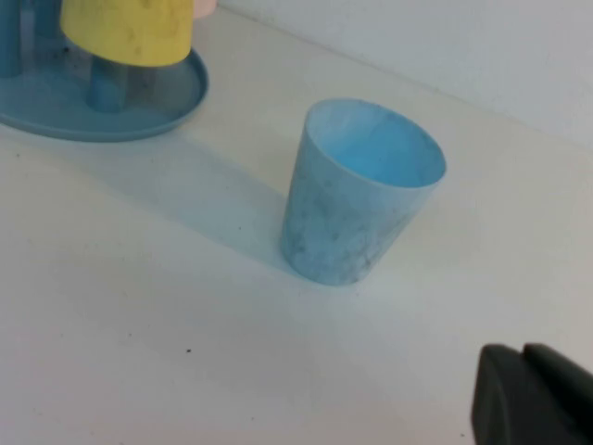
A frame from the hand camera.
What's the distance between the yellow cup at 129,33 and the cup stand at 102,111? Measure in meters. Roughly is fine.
0.08

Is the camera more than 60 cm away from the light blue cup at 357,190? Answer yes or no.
no

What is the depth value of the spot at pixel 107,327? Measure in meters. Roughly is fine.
0.27

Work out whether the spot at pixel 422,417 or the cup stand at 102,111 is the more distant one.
cup stand at 102,111

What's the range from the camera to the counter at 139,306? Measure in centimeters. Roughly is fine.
28

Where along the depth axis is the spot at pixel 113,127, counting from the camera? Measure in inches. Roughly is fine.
15

